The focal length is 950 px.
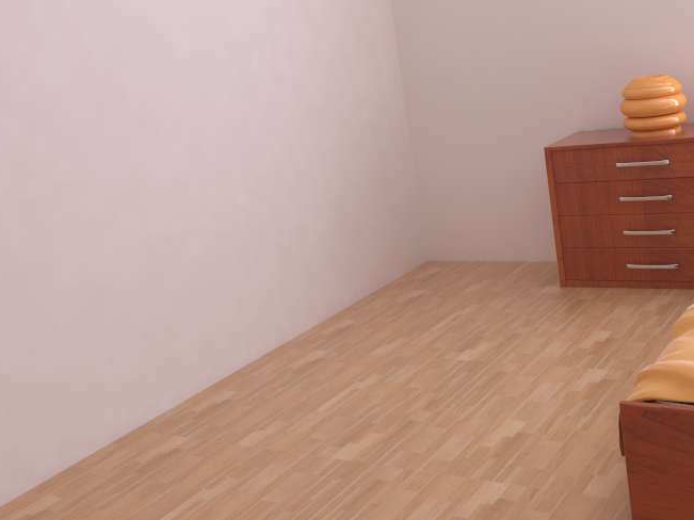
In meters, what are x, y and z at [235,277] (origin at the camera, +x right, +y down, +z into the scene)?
(-0.44, 0.07, 3.70)

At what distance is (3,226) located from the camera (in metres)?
2.84

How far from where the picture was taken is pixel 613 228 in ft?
12.9

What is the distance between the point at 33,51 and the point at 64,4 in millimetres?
209

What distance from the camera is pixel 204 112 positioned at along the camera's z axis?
11.7 ft

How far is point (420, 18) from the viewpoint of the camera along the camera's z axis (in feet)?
15.1

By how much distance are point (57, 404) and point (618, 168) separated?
2346 millimetres

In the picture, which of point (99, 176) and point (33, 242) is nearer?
point (33, 242)

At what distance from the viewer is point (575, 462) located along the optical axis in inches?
100

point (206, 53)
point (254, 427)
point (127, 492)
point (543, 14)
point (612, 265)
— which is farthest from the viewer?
point (543, 14)

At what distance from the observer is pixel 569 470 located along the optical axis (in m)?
2.52

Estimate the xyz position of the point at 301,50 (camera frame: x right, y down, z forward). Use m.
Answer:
(-0.20, -0.91, 4.05)

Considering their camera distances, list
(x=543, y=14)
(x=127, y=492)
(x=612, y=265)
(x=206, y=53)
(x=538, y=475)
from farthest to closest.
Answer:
(x=543, y=14)
(x=612, y=265)
(x=206, y=53)
(x=127, y=492)
(x=538, y=475)

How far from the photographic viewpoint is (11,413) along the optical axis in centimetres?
287

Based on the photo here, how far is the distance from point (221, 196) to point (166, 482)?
3.96ft

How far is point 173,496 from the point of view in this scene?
8.97 feet

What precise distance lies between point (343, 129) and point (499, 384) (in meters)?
1.62

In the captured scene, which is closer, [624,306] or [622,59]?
[624,306]

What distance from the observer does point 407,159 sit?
480 cm

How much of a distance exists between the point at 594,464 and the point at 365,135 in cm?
232

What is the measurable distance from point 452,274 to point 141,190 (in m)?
1.85

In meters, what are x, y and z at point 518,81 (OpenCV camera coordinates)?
(0.81, -0.84, 4.41)
